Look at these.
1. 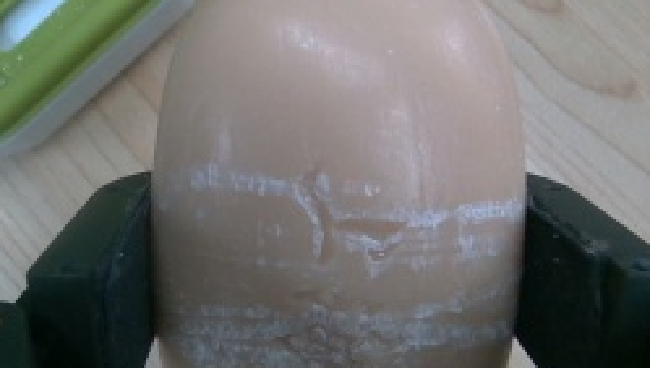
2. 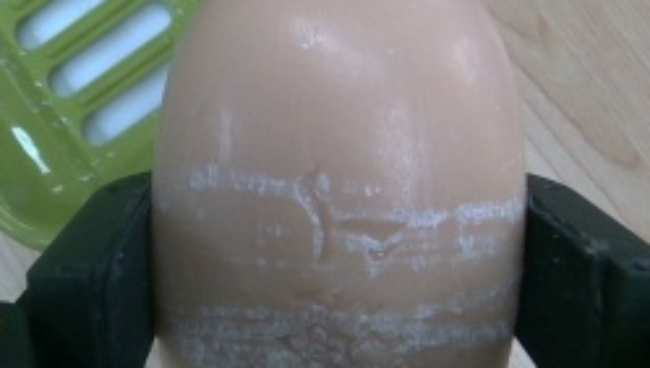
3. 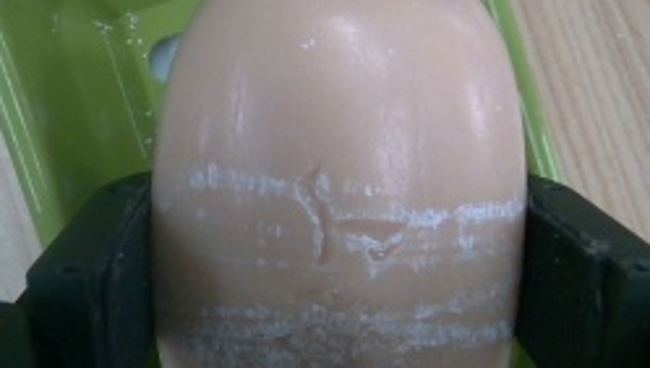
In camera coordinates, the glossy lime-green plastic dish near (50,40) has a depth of 11.0 centimeters.
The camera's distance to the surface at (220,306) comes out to 7.9 centimeters.
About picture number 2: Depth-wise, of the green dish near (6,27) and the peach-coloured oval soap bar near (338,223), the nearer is the peach-coloured oval soap bar.
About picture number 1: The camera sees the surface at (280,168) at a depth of 7.5 centimeters.
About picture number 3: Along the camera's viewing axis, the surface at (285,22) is 7.6 centimeters out.
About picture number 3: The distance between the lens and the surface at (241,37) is 7.7 centimeters.
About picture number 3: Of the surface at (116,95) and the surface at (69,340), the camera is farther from the surface at (116,95).
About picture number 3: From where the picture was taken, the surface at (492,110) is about 8.0 centimeters away.
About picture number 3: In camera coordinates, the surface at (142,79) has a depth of 12.3 centimeters.
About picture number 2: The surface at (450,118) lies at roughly 7.8 centimeters from the camera.
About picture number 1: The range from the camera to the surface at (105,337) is 6.8 centimeters.
